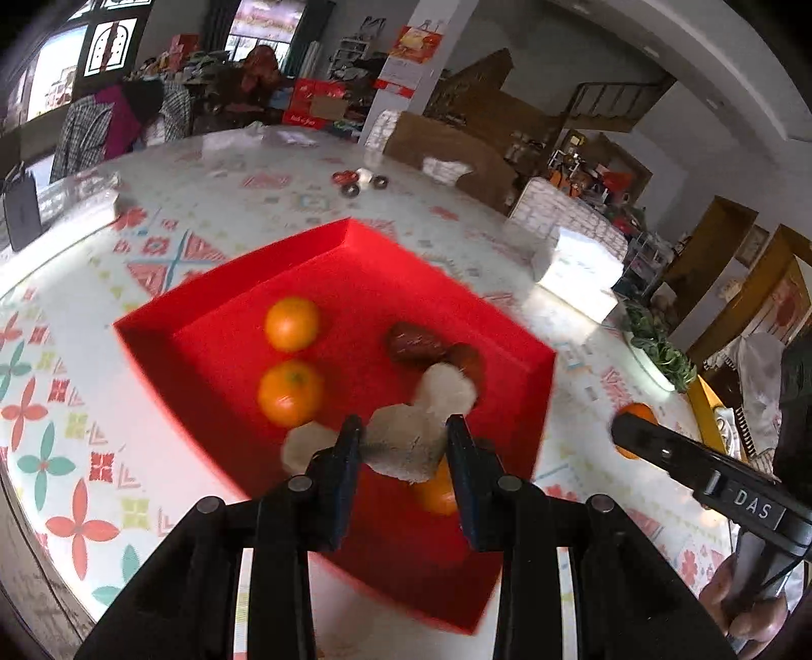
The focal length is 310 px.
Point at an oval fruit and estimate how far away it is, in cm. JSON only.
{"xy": [292, 322], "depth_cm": 17.5}
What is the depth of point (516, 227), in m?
0.627
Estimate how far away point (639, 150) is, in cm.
285.4
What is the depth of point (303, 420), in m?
0.146
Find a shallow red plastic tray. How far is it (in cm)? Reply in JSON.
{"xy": [198, 347], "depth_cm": 16.5}
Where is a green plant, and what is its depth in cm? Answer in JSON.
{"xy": [649, 337], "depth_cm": 41.7}
